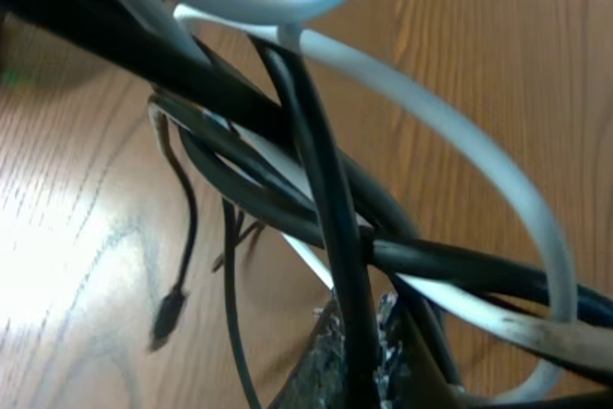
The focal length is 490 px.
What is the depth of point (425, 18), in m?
0.533
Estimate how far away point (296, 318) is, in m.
0.403
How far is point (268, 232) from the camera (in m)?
0.423
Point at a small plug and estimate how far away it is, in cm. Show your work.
Position in the image: (172, 305)
Endpoints: (155, 350), (177, 288)
Apparent size = √((177 - 155)² + (350 - 288)²) = 66 px
Physical size ≈ 4.9 cm
Depth = focal length · physical size / apparent size = 490 · 4.9 / 66 = 36.4 cm
